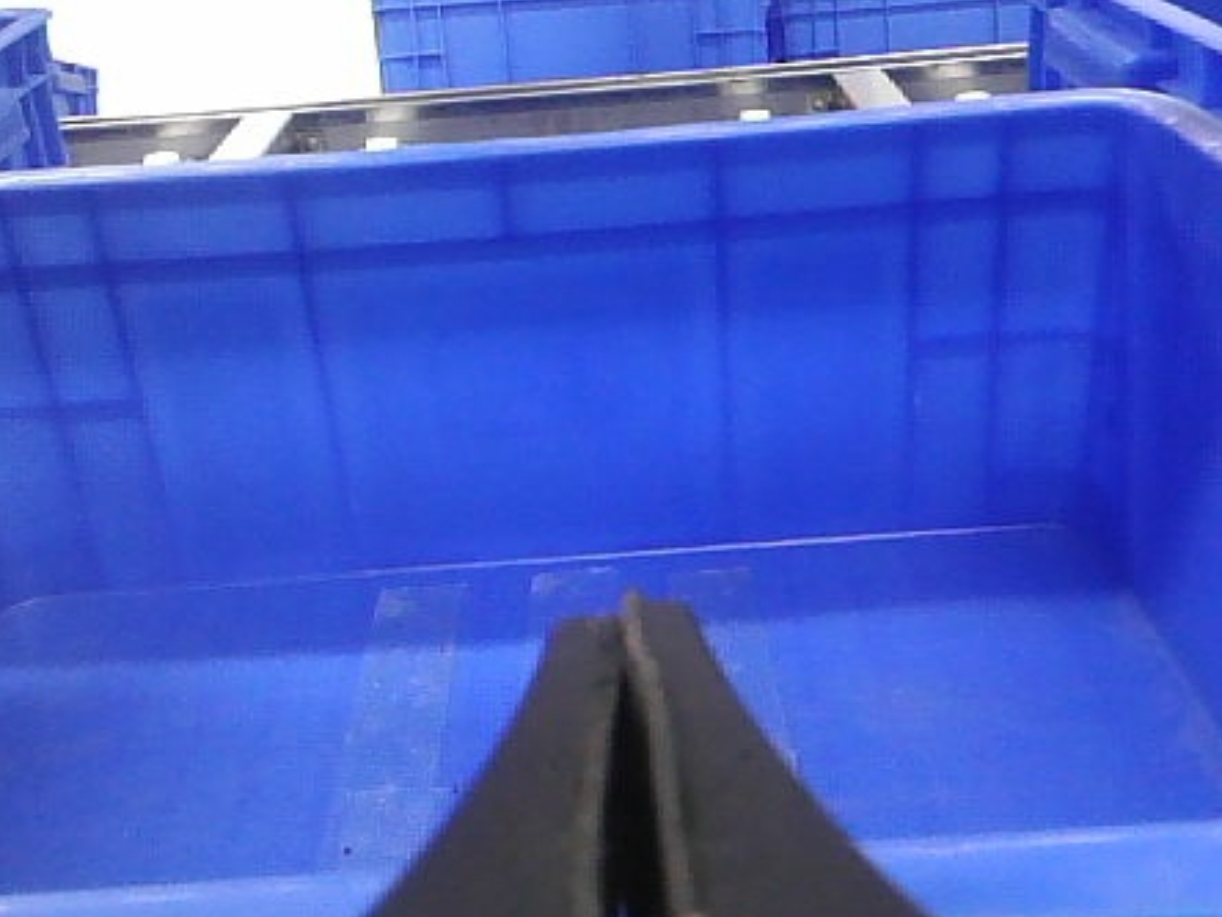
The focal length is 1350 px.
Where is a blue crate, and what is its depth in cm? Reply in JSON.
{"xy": [675, 15], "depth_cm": 148.1}
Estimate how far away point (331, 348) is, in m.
0.462
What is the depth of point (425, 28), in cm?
147.7
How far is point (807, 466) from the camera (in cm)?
48.6
